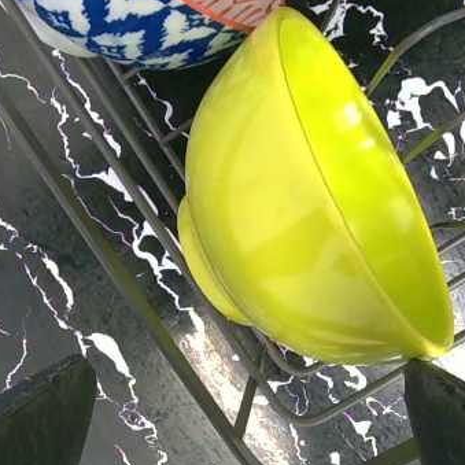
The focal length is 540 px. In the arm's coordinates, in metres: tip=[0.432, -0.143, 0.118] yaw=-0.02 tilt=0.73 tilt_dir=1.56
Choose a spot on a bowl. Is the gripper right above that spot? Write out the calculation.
Bowl: at (306, 240)
Going straight down, the gripper lands at: (254, 309)
Offset right in the picture ~ 0.011 m
Offset up in the picture ~ 0.036 m
Picture right, in the arm's axes = (cos(yaw), sin(yaw)) = (cos(-0.02), sin(-0.02)) = (1.000, -0.020)
Picture up, in the arm's axes = (-sin(yaw), cos(yaw)) = (0.020, 1.000)
Move = offset right * picture right + offset up * picture up = 0.011 * (1.000, -0.020) + 0.036 * (0.020, 1.000) = (0.012, 0.036) m
Target = tip + move = (0.432, -0.143) + (0.012, 0.036) = (0.444, -0.107) m
Length of the move = sqrt(0.012**2 + 0.036**2) = 0.038 m
Lined up (within 0.02 m)? 0.038 >= 0.02, so no
